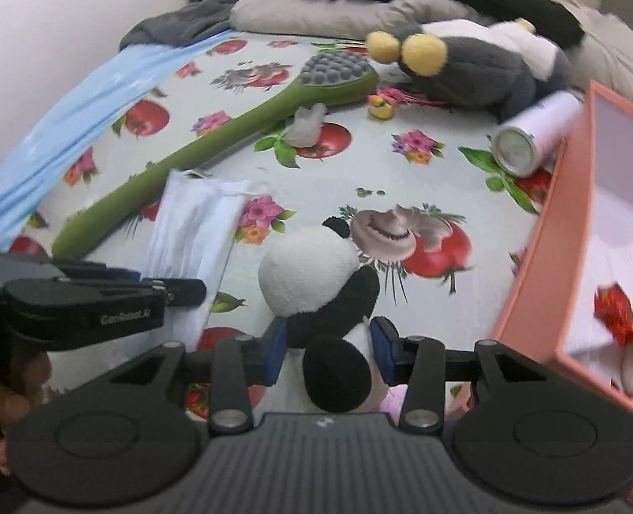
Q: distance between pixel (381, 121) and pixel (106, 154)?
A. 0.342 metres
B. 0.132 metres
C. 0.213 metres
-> A
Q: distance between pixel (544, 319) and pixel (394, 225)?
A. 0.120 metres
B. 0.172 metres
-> B
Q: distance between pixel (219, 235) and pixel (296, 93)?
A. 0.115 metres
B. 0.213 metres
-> B
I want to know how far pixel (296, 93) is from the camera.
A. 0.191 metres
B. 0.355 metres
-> B
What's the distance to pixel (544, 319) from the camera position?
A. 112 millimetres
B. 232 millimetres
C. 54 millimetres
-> A
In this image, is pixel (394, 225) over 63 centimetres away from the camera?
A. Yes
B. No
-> B
